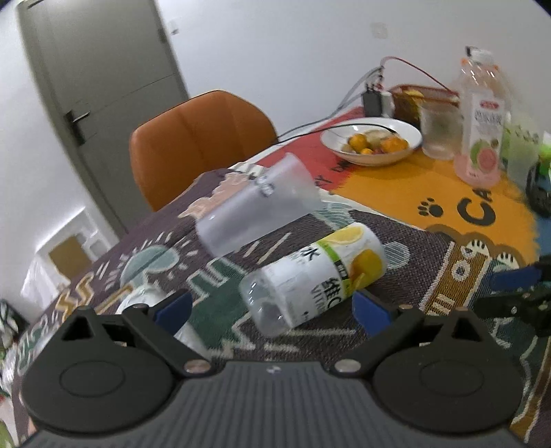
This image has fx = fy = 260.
> Suppose the photo fades out column by column, beginning on the right. Is the patterned cloth at <437, 274> gone before the middle of the picture?
yes
> Between the patterned cloth at <437, 274> and the image centre, which has the larger pixel x-coordinate, the object or the centre?
the object
